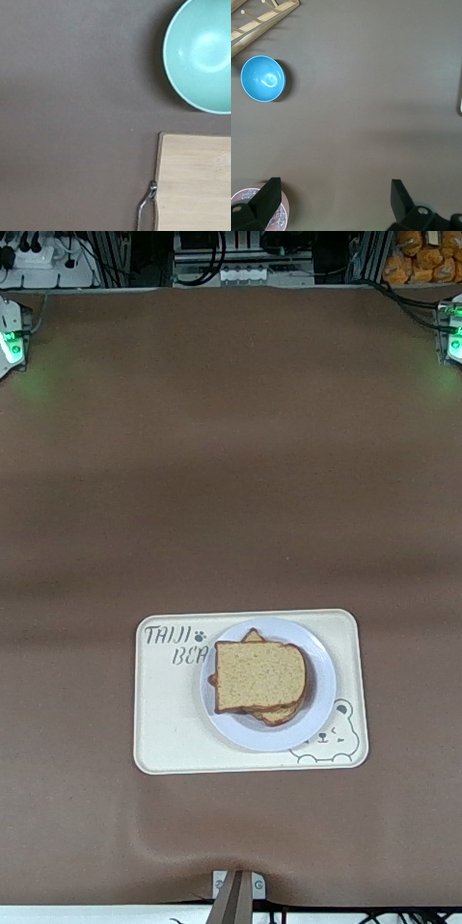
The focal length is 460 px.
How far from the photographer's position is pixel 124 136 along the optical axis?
552 mm

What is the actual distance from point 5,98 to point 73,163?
11.2cm

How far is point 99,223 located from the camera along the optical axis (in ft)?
1.85

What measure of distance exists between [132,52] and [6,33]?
14.5 cm

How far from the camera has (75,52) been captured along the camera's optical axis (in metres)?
0.53

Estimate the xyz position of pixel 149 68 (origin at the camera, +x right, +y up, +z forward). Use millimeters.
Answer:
(36, 54, 544)

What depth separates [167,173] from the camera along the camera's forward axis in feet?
1.82

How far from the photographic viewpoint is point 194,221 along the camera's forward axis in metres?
0.57

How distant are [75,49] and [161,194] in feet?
0.65

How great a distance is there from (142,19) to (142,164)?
16.8 cm

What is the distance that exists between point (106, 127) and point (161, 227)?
0.14 meters

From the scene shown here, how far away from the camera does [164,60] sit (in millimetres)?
495

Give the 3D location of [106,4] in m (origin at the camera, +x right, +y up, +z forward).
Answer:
(-0.012, 0.125, 0.525)

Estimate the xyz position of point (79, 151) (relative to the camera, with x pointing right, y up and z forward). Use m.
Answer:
(-0.044, -0.043, 0.546)

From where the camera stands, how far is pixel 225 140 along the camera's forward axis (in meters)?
0.56

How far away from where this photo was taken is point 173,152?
0.55 m

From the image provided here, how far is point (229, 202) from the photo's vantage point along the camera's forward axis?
1.872 ft
